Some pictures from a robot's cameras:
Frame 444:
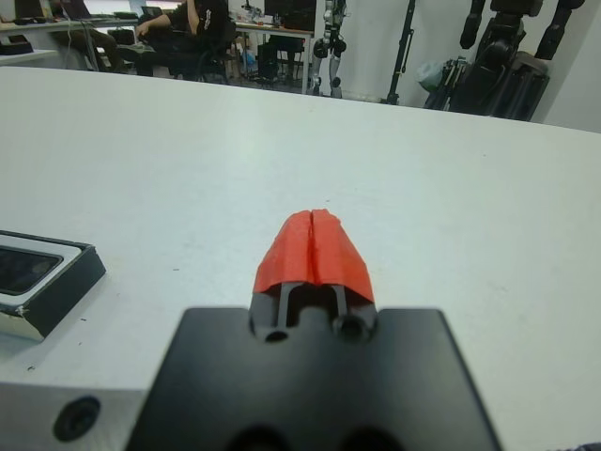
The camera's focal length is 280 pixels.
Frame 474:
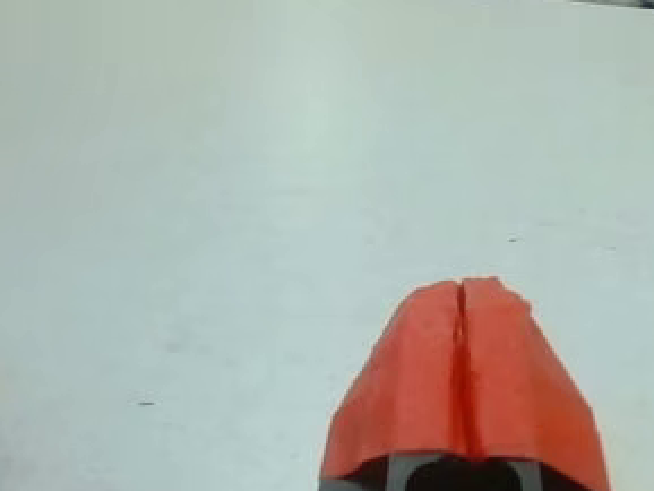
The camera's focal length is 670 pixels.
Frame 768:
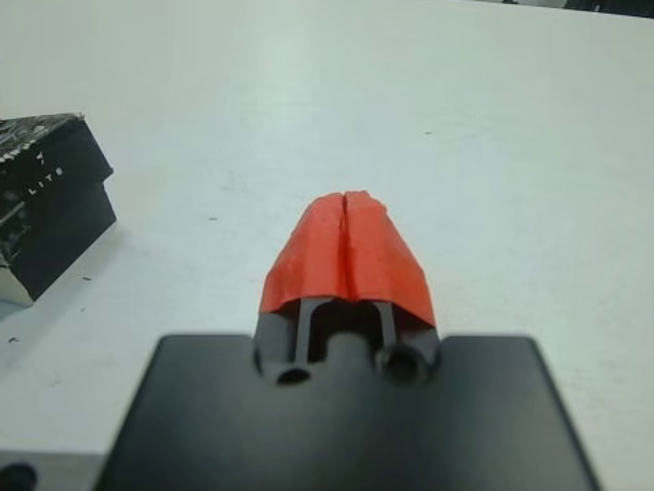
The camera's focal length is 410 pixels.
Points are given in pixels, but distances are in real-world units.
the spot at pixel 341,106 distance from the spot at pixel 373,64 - 9.8 cm
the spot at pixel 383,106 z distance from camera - 26.9 cm
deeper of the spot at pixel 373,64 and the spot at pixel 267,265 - the spot at pixel 373,64
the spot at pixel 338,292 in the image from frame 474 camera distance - 21.9 cm
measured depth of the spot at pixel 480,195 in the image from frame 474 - 28.1 cm
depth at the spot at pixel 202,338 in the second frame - 20.0 cm
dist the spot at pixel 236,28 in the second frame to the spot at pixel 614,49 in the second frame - 26.9 cm
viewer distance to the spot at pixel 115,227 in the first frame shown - 19.6 cm
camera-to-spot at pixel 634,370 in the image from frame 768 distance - 11.9 cm
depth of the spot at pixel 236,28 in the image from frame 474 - 50.7 cm
